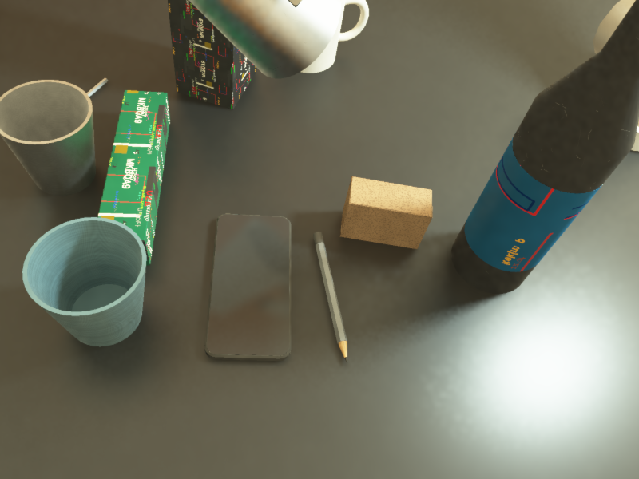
Query: Camera-to-cup at (89,279) range? (in mm) Digits only.
Result: 474
Query: Let me know the depth of the pencil at (331,294). (in mm) Digits only.
Result: 503
Query: how far is the pencil at (331,294) from the cup at (89,279) in real life
(in mm) Digits only.
Result: 207
Query: Quick one: depth of point (77,283)? (in mm) Digits only.
Result: 468
Query: Given the box at (386,212) and point (615,21), return the one closer to the camera.
Result: box at (386,212)
Query: How far is point (344,340) from me, looking through this camera? (in mm) Digits only.
Result: 479
Query: What depth would a depth sensor at the camera report for point (94,335)? (in mm) Digits only.
Result: 430
Query: Point (530,243) — depth? (in mm) Digits only.
Result: 468
